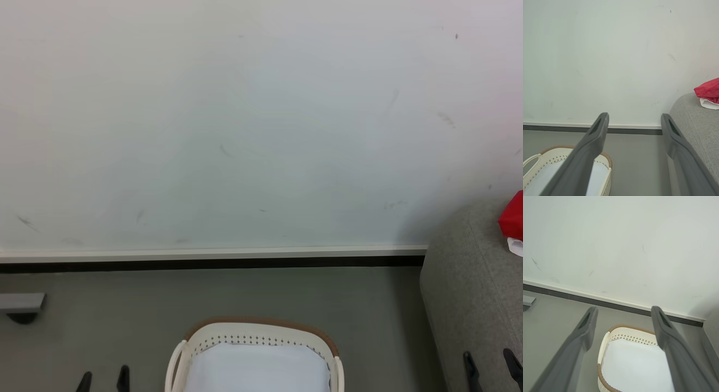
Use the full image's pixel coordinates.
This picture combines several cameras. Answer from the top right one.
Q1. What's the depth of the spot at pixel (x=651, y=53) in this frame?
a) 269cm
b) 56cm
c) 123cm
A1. b

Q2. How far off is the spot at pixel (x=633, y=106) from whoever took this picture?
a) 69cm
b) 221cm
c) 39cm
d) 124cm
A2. a

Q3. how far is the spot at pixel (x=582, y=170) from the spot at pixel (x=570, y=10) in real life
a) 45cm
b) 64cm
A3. b

